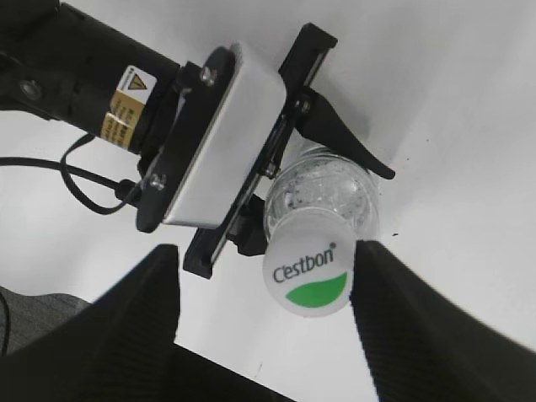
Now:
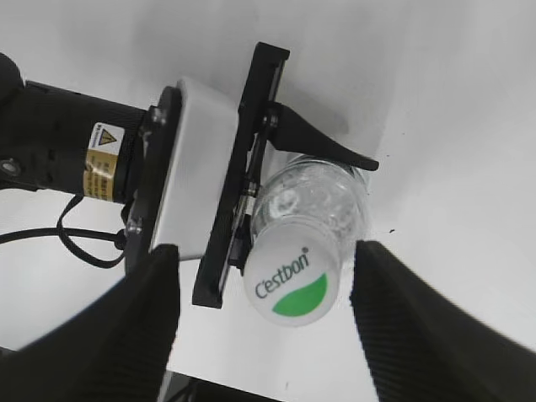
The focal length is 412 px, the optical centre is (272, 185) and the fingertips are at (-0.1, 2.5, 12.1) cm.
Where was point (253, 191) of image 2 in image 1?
[271, 173]
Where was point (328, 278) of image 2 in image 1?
[347, 277]
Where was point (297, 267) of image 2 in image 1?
[321, 261]
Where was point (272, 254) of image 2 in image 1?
[298, 242]
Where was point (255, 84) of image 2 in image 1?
[294, 65]
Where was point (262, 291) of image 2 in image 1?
[280, 276]
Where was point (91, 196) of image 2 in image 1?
[105, 139]
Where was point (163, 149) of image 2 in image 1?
[204, 111]
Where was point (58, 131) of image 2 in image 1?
[89, 65]
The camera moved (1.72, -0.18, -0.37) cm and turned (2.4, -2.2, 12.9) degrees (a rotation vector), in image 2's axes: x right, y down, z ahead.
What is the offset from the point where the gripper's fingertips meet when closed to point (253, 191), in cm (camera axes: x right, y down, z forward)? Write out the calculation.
Same point in image 1: (271, 173)
Lens distortion: small
Corrected for the turn = (271, 173) rotated by (-2.4, 2.2, -12.9) degrees = (286, 189)
Shift in x = 286 - 253 = 33 px
Pixels from centre = 286 - 272 = 14 px
Depth = (focal length · move right - pixels from centre · move ahead) / shift = (412 · 1.72 - 14 · (-0.37)) / 33 = (708.64 - (-5.18)) / 33 = 713.82 / 33 = 21.6 cm
Right of the camera = (x - centre x) · depth / focal length = (253 - 272) · 21.6 / 412 = -1.0 cm
Down from the camera = (y - centre y) · depth / focal length = (191 - 185) · 21.6 / 412 = 0.3 cm
From the fingertips = (right, down, depth) - fingertips = (-1.0, 0.3, 21.6) - (-0.1, 2.5, 12.1) = (-0.9, -2.2, 9.5) cm
Between the fingers? no
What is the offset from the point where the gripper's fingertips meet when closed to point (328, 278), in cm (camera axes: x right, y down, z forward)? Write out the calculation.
Same point in image 1: (347, 277)
Lens distortion: small
Corrected for the turn = (347, 277) rotated by (-2.4, 2.2, -12.9) degrees = (385, 275)
Shift in x = 385 - 328 = 57 px
Pixels from centre = 385 - 272 = 113 px
Depth = (focal length · move right - pixels from centre · move ahead) / shift = (412 · 1.72 - 113 · (-0.37)) / 57 = (708.64 - (-41.81)) / 57 = 750.45 / 57 = 13.2 cm
Right of the camera = (x - centre x) · depth / focal length = (328 - 272) · 13.2 / 412 = 1.8 cm
Down from the camera = (y - centre y) · depth / focal length = (278 - 185) · 13.2 / 412 = 3.0 cm
From the fingertips = (right, down, depth) - fingertips = (1.8, 3.0, 13.2) - (-0.1, 2.5, 12.1) = (1.9, 0.5, 1.1) cm
Between the fingers? maybe
